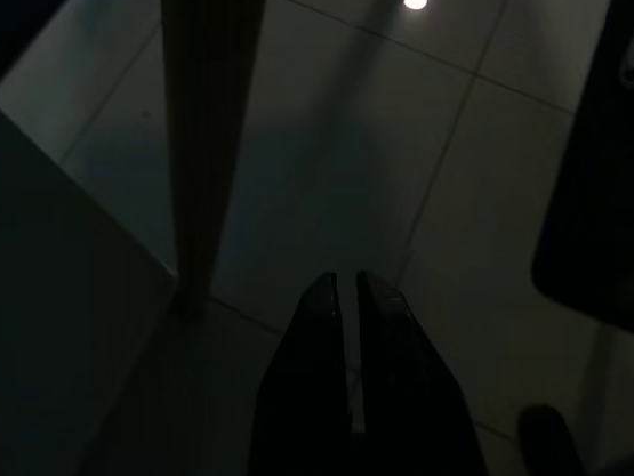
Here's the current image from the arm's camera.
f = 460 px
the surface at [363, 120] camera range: 0.83 meters.
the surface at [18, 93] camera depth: 0.80 meters.
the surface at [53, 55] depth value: 0.82 meters.
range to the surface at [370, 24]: 0.88 meters.
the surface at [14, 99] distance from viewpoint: 0.79 meters.
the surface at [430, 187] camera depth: 0.80 meters.
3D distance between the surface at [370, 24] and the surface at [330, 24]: 0.08 meters.
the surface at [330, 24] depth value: 0.88 meters.
